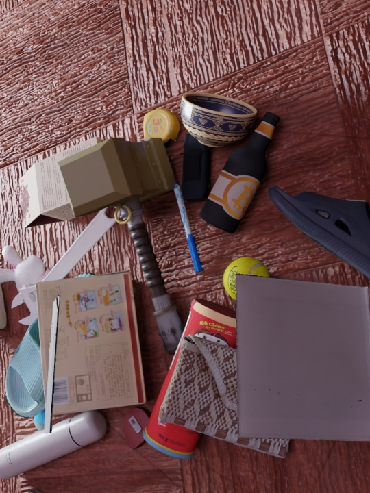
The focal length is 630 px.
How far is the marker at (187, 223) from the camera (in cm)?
97.2
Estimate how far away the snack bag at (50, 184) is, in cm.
109.9
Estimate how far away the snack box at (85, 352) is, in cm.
98.8
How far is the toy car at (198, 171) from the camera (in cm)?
98.3
